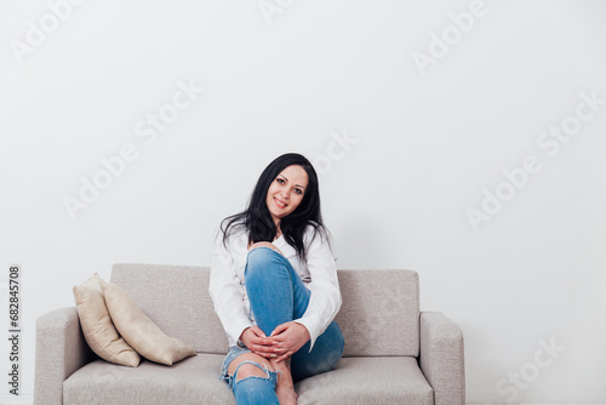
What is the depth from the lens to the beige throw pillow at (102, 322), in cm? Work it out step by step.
Opposite edges: (90, 277), (135, 367)
Physical size across the line of sight ~ 34.6 cm
Apparent size = sqrt((135 - 90)**2 + (367 - 277)**2) = 101 px
Focal length ~ 600 px
Distance = focal length * physical size / apparent size = 600 * 34.6 / 101 = 205.5 cm
